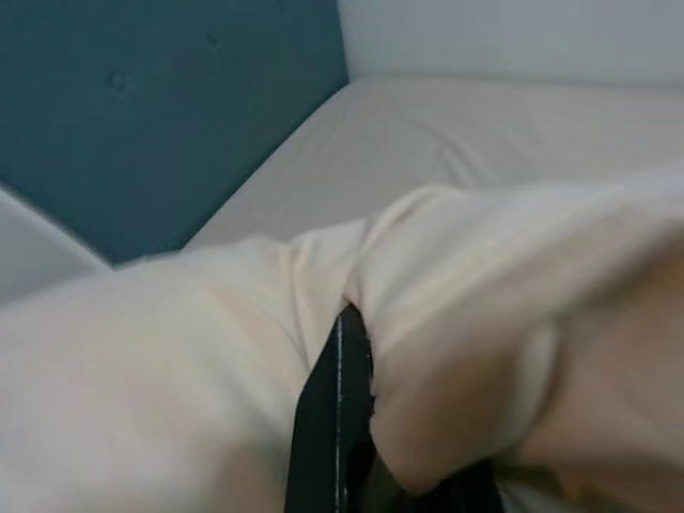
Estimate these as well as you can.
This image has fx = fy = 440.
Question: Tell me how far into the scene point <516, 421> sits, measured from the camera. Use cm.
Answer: 6.8 centimetres

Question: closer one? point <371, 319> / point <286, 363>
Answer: Point <371, 319>

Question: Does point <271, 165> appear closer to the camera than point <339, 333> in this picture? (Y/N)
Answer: N

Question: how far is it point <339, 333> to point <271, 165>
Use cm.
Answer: 85.8 centimetres

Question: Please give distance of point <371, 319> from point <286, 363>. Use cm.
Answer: 3.2 centimetres

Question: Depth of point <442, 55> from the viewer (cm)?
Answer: 96.6 centimetres

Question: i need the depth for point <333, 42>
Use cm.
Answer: 102.9 centimetres

